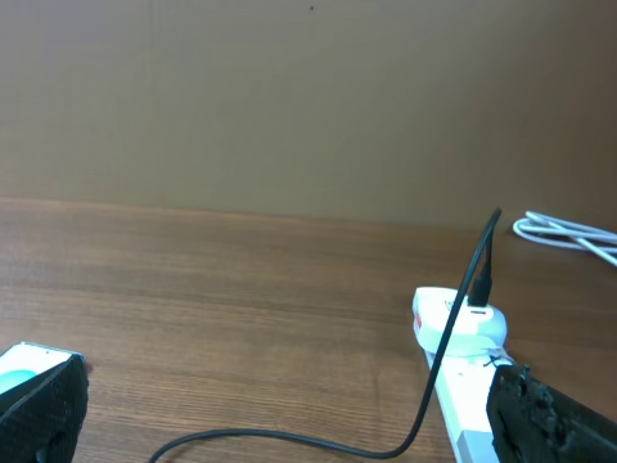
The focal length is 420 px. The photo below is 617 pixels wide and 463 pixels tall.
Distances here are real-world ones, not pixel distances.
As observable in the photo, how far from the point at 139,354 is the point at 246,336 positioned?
9.5cm

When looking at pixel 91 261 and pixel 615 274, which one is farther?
pixel 615 274

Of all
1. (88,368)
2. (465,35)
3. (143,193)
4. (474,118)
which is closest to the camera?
(88,368)

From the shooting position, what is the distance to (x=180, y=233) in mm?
567

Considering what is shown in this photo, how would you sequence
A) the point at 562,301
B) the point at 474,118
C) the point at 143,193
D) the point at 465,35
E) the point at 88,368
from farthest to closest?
the point at 143,193 > the point at 474,118 > the point at 465,35 > the point at 562,301 > the point at 88,368

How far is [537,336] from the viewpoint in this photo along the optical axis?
421 mm

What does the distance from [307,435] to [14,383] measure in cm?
22.5

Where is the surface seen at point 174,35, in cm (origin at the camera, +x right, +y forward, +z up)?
(-17.5, 53.2, 25.5)

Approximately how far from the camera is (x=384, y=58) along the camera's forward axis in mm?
542

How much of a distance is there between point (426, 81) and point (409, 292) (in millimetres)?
280

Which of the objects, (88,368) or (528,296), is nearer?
(88,368)

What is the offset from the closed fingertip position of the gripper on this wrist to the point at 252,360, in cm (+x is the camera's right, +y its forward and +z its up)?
(-4.4, 26.4, -7.7)

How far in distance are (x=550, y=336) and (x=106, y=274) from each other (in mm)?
475

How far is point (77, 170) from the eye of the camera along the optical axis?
617mm

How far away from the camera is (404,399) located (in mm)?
335

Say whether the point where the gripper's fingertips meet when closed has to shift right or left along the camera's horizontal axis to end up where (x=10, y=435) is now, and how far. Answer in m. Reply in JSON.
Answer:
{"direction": "left", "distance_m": 0.045}

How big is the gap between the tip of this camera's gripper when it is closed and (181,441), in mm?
233

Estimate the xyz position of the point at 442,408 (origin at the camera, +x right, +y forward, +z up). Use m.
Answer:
(0.103, 0.326, -0.137)

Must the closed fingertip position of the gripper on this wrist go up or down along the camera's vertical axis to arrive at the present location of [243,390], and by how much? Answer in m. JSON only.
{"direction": "down", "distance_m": 0.091}

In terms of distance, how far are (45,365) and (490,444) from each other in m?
0.333

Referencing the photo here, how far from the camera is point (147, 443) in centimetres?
27.9

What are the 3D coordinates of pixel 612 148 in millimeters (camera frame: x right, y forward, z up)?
(418, 589, 114)

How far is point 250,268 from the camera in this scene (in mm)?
496

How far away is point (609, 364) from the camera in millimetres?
393

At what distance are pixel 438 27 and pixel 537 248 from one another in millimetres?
330

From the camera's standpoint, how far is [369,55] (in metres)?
0.540
